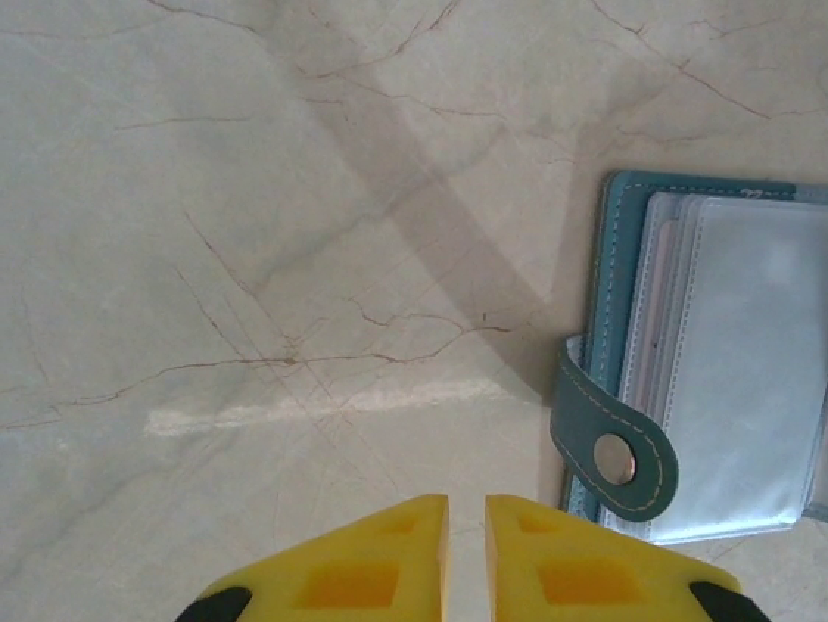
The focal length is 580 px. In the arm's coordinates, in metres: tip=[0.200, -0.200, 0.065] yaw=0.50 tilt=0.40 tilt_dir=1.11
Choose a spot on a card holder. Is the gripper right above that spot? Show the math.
Card holder: pixel (753, 378)
Where the gripper would land: (397, 407)
Error right in the image ≈ 0.096 m
Error up in the image ≈ 0.000 m
Image right, in the arm's axes = (cos(yaw), sin(yaw)) = (cos(0.50), sin(0.50)) = (0.878, 0.479)
Image up, in the arm's axes = (-sin(yaw), cos(yaw)) = (-0.479, 0.878)
Move = error right × image right + error up × image up = 0.096 × (0.878, 0.479) + 0.000 × (-0.479, 0.878) = (0.084, 0.046) m
New position = tip + move = (0.200, -0.200) + (0.084, 0.046) = (0.284, -0.154) m
Length of the move = √(0.084² + 0.046²) = 0.096 m
Lined up (within 0.02 m)? 0.096 ≥ 0.02, so no
